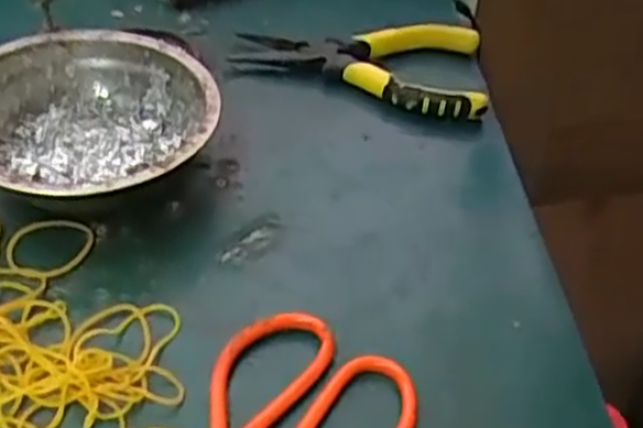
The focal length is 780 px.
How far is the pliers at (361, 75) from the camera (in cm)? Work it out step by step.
Opposite edges: (232, 57), (476, 55)
Physical size across the view: about 14.2 cm
Size in the image = sqrt((476 - 232)^2 + (57 - 55)^2) = 244 px
Distance from the camera = focal length * physical size / size in the image = 780 * 14.2 / 244 = 45.4 cm
